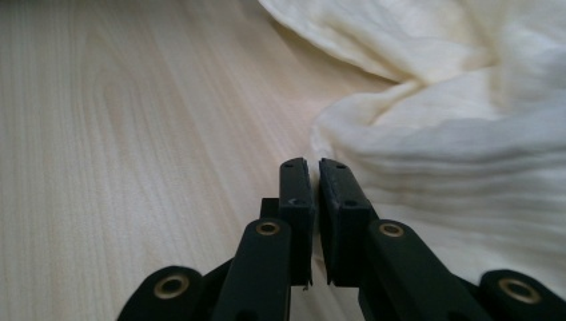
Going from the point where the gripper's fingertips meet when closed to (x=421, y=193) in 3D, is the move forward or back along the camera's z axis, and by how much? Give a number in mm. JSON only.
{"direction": "back", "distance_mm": 18}

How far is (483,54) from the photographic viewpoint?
129mm

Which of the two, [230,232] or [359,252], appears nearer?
[359,252]

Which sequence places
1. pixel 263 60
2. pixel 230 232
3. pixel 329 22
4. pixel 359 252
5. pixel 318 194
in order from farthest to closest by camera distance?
1. pixel 263 60
2. pixel 329 22
3. pixel 230 232
4. pixel 318 194
5. pixel 359 252

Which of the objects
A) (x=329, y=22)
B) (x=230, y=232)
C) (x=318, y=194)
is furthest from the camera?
(x=329, y=22)

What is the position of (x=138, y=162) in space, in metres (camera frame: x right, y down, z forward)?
(-0.072, 0.001, 0.145)

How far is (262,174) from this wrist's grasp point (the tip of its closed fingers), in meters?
0.03

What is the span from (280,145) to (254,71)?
0.173 feet

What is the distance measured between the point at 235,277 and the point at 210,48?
159mm

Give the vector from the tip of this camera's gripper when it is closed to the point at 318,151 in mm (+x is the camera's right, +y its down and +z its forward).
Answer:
(5, -10, 1)

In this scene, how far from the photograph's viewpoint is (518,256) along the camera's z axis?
0.09 meters

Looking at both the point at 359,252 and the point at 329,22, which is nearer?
the point at 359,252

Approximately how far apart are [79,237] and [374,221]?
0.422 feet

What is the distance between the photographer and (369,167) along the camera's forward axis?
0.10 metres

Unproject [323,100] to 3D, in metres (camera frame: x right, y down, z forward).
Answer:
(0.022, -0.032, 0.154)

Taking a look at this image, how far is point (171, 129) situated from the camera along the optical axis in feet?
0.50

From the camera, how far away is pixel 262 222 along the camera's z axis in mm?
70

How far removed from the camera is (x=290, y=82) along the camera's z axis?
0.532ft

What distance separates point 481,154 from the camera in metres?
0.09

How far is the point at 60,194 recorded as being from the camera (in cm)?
14.0

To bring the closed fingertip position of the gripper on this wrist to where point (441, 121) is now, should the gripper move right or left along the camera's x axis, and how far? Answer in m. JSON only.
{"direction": "right", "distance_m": 0.045}

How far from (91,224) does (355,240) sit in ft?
0.40

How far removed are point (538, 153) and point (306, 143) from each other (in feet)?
0.28

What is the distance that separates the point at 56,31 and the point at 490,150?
10.35 inches

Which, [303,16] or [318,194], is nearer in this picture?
[318,194]

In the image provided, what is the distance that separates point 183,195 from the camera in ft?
0.44

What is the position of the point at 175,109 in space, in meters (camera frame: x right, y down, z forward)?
(-0.059, -0.028, 0.159)
